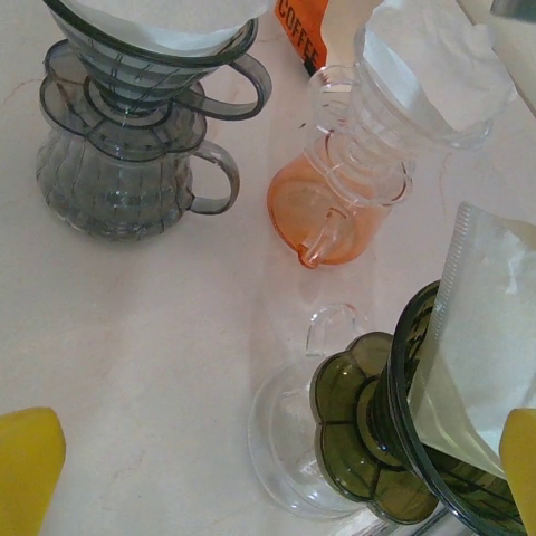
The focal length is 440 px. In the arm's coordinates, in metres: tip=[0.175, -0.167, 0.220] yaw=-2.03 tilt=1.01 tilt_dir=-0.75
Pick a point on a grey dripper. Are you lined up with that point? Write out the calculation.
Grey dripper: at (141, 67)
Spot straight below the gripper: (141, 479)
Offset right in the picture ≈ -0.044 m
Offset up in the picture ≈ 0.152 m
Picture right, in the arm's axes = (cos(yaw), sin(yaw)) = (cos(-2.03), sin(-2.03)) = (-0.443, -0.896)
Picture up, in the arm's axes = (-sin(yaw), cos(yaw)) = (0.896, -0.443)
Move = offset right · picture right + offset up · picture up = -0.044 · (-0.443, -0.896) + 0.152 · (0.896, -0.443) = (0.156, -0.028) m
Goal = tip + move = (0.175, -0.167) + (0.156, -0.028) = (0.331, -0.195) m
Length of the move = √(0.156² + (-0.028)²) = 0.158 m
Lined up (within 0.02 m)? 0.158 ≥ 0.02, so no
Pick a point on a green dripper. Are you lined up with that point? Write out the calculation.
Green dripper: at (365, 436)
Spot straight below the gripper: (141, 479)
Offset right in the picture ≈ 0.095 m
Offset up in the picture ≈ 0.018 m
Picture right, in the arm's axes = (cos(yaw), sin(yaw)) = (cos(-2.03), sin(-2.03)) = (-0.443, -0.896)
Picture up, in the arm's axes = (-sin(yaw), cos(yaw)) = (0.896, -0.443)
Move = offset right · picture right + offset up · picture up = 0.095 · (-0.443, -0.896) + 0.018 · (0.896, -0.443) = (-0.026, -0.093) m
Goal = tip + move = (0.175, -0.167) + (-0.026, -0.093) = (0.149, -0.260) m
Length of the move = √((-0.026)² + (-0.093)²) = 0.097 m
Lined up (within 0.02 m)? 0.097 ≥ 0.02, so no
